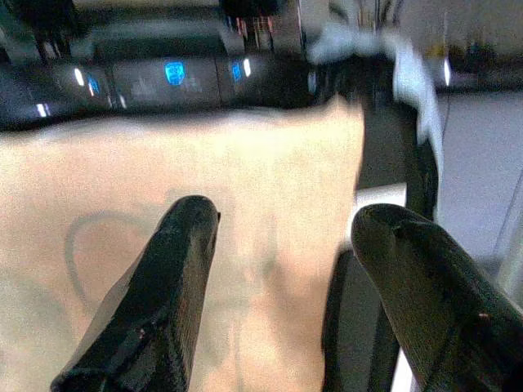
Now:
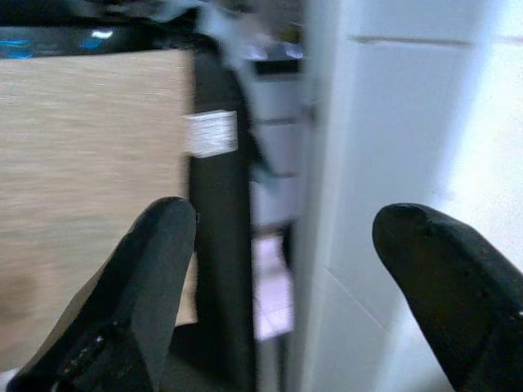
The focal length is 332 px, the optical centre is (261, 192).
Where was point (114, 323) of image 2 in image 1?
on the gripper
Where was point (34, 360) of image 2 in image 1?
on the gripper
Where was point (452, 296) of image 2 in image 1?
on the gripper
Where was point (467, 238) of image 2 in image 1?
on the gripper
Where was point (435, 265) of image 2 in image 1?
on the gripper
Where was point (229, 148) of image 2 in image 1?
hidden
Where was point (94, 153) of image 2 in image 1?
hidden
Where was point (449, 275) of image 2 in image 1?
on the gripper
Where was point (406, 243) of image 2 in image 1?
on the gripper
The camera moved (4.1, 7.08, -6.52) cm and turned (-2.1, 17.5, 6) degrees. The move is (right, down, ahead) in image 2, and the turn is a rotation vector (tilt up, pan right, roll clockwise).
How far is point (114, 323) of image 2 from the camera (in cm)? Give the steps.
Same point in image 1: it moves with the camera, so can't triangulate
Estimated depth ≈ 5.4 cm
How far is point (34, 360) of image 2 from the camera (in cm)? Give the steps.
Same point in image 1: it moves with the camera, so can't triangulate
Estimated depth ≈ 5.3 cm
